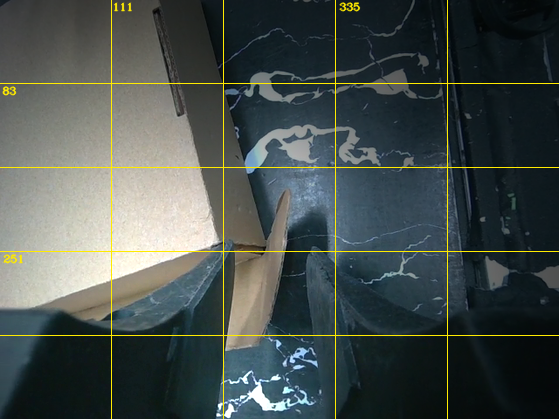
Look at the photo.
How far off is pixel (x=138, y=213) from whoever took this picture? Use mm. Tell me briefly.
152 mm, roughly.
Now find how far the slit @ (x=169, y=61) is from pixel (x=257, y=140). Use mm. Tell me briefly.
It comes to 69 mm.
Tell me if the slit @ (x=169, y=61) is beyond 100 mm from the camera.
yes
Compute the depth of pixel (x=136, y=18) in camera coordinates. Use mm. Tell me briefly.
Roughly 167 mm.
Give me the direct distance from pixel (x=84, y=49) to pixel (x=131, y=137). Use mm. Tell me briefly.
Estimated: 62 mm.
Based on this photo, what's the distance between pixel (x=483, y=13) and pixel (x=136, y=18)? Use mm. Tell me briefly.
178 mm or so.
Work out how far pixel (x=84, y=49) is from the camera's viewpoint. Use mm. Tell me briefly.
Somewhere near 176 mm.
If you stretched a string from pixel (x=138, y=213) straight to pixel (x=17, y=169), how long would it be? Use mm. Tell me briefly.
My estimate is 83 mm.
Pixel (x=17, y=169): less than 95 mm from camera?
no
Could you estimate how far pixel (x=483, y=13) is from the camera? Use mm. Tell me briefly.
Roughly 177 mm from the viewpoint.
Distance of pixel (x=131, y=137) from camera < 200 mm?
yes
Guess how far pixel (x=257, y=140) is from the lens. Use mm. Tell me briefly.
Roughly 208 mm.
